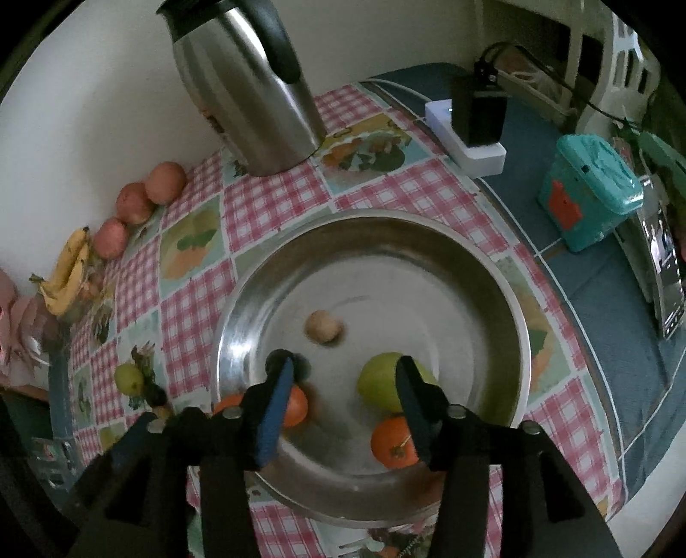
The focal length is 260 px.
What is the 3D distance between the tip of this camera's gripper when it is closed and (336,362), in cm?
7.0

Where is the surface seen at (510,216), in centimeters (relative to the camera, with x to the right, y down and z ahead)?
(15.4, -7.1, 19.7)

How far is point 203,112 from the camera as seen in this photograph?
0.675ft

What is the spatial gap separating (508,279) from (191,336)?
0.303 m

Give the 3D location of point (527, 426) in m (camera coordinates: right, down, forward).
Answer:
(0.059, 0.042, 0.061)

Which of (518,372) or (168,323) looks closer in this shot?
(518,372)

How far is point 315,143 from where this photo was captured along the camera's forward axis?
281mm

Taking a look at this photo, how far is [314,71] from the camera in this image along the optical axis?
302 mm

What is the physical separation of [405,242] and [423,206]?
0.054 m

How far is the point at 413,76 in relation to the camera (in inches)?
12.30

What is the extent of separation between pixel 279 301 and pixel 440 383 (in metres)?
0.145

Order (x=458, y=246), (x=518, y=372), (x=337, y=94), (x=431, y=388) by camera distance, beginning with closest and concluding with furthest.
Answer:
(x=431, y=388) < (x=518, y=372) < (x=458, y=246) < (x=337, y=94)

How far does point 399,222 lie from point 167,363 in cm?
27.6

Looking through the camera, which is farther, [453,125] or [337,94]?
[337,94]

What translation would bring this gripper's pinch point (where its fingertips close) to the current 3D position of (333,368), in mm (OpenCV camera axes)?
(-8, 19, 67)

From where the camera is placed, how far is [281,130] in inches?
9.55

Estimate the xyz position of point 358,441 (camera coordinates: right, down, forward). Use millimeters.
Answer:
(12, 107, 171)

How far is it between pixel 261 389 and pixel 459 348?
5.54 inches

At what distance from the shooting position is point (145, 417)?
6.7 cm

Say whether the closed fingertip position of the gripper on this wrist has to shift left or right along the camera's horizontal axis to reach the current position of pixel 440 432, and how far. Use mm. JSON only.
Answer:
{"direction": "right", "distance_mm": 29}

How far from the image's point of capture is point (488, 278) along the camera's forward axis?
0.157 meters

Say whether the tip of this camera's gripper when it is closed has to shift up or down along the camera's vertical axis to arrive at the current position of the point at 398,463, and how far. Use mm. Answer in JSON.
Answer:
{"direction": "down", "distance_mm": 68}

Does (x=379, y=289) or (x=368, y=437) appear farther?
(x=379, y=289)

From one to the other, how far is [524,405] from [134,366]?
0.377m

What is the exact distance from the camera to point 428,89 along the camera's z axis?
289 millimetres

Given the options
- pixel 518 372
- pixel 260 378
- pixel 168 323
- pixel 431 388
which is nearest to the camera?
pixel 431 388

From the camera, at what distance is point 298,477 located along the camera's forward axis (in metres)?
0.159
